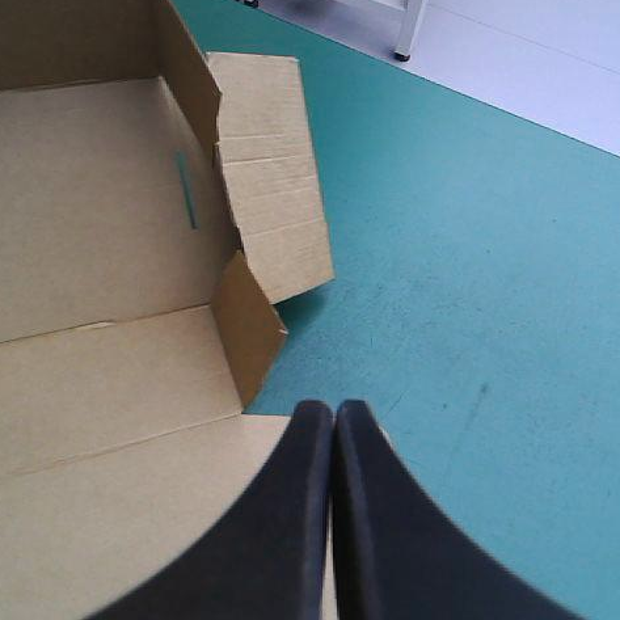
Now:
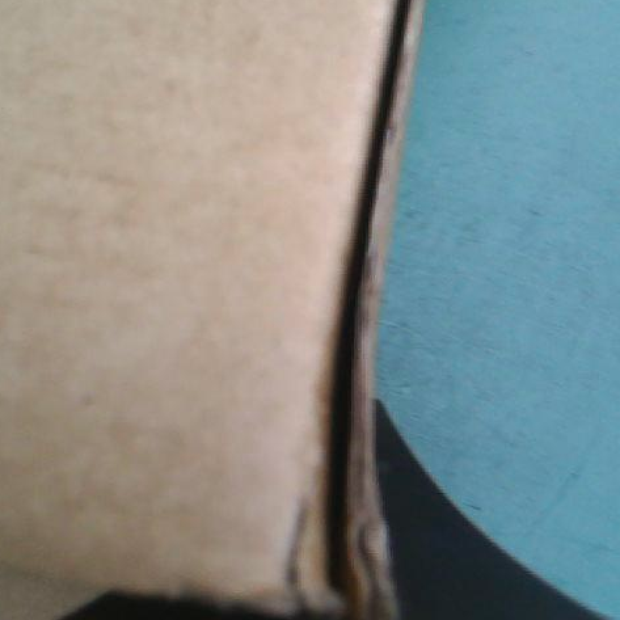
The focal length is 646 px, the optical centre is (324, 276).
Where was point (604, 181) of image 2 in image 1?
[414, 277]
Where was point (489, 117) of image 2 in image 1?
[360, 244]
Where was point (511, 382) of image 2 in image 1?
[369, 360]
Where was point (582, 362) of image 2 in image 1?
[402, 354]
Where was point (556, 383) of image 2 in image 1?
[389, 362]
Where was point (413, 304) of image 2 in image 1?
[322, 324]
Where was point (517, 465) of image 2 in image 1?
[370, 396]
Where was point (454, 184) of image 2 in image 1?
[343, 272]
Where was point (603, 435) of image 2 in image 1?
[411, 385]
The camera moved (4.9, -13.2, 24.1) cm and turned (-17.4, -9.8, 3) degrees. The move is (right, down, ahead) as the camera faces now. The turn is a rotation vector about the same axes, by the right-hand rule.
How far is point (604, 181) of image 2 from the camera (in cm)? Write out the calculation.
Match in image 1: (414, 277)
Lens distortion: small
With the camera's turn undone = (414, 277) rotated by (17.4, 9.8, -3) degrees = (533, 62)
Shift in y = 62 - 181 = -119 px
Pixels from centre = 62 - 276 = -214 px
Depth = (focal length × move down - pixels from centre × move ahead) / shift = (646 × (-13.2) - (-214) × 24.1) / (-119) = (-8527.2 - (-5157.4)) / (-119) = -3369.8 / (-119) = 28.3 cm
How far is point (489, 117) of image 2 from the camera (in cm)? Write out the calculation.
Match in image 1: (360, 244)
Lens distortion: small
With the camera's turn undone = (360, 244) rotated by (17.4, 9.8, -3) degrees = (473, 29)
Shift in y = 29 - 117 = -88 px
Pixels from centre = 29 - 276 = -247 px
Depth = (focal length × move down - pixels from centre × move ahead) / shift = (646 × (-13.2) - (-247) × 24.1) / (-88) = (-8527.2 - (-5952.7)) / (-88) = -2574.5 / (-88) = 29.3 cm
